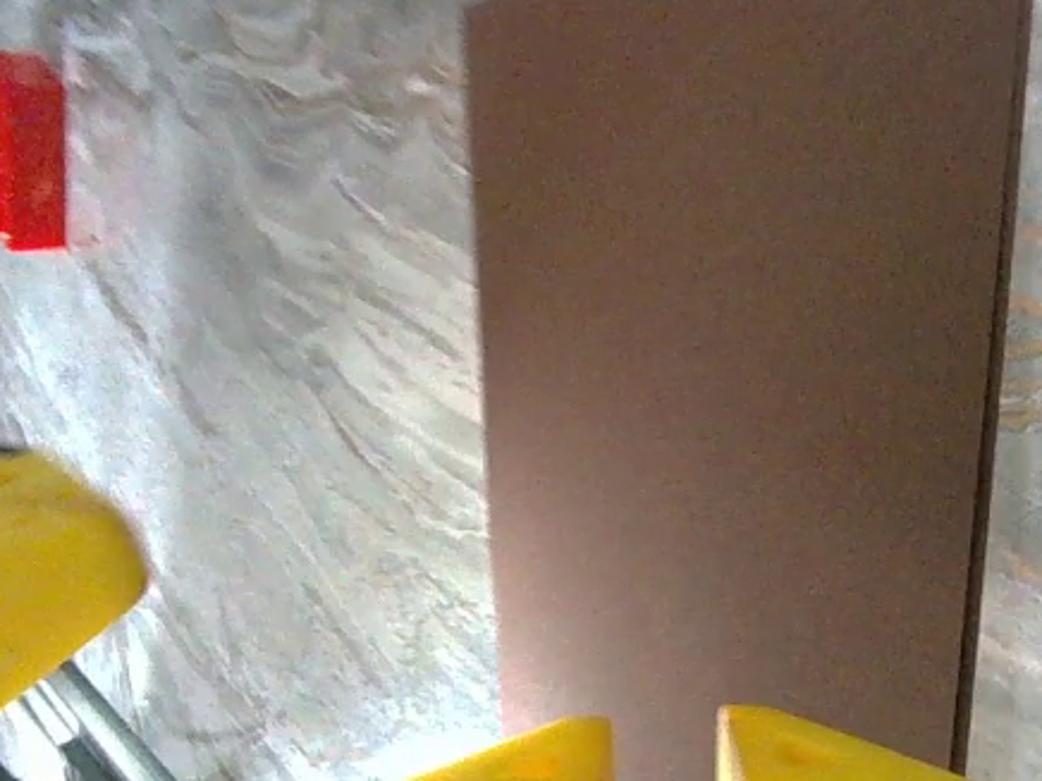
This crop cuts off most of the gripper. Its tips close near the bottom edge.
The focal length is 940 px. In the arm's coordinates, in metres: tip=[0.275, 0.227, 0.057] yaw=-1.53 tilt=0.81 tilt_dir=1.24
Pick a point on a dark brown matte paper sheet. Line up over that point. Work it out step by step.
Dark brown matte paper sheet: pixel (746, 158)
Going straight down, the gripper lands at: (896, 626)
Gap right in the image ≈ -0.021 m
Gap up in the image ≈ 0.062 m
Image right, in the arm's axes = (cos(yaw), sin(yaw)) = (cos(-1.53), sin(-1.53)) = (0.041, -0.999)
Image up, in the arm's axes = (-sin(yaw), cos(yaw)) = (0.999, 0.041)
Move = gap right × image right + gap up × image up = -0.021 × (0.041, -0.999) + 0.062 × (0.999, 0.041) = (0.061, 0.024) m
New position = tip + move = (0.275, 0.227) + (0.061, 0.024) = (0.336, 0.251) m
Length of the move = √(0.061² + 0.024²) = 0.066 m
Lined up to begin with (within 0.02 m)? 0.066 ≥ 0.02, so no
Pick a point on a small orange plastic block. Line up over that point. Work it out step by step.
Small orange plastic block: pixel (15, 118)
Going straight down, the gripper lands at: (896, 626)
Gap right in the image ≈ -0.329 m
Gap up in the image ≈ 0.098 m
Image right, in the arm's axes = (cos(yaw), sin(yaw)) = (cos(-1.53), sin(-1.53)) = (0.041, -0.999)
Image up, in the arm's axes = (-sin(yaw), cos(yaw)) = (0.999, 0.041)
Move = gap right × image right + gap up × image up = -0.329 × (0.041, -0.999) + 0.098 × (0.999, 0.041) = (0.084, 0.333) m
New position = tip + move = (0.275, 0.227) + (0.084, 0.333) = (0.359, 0.560) m
Length of the move = √(0.084² + 0.333²) = 0.343 m
Lined up to begin with (within 0.02 m)? 0.343 ≥ 0.02, so no
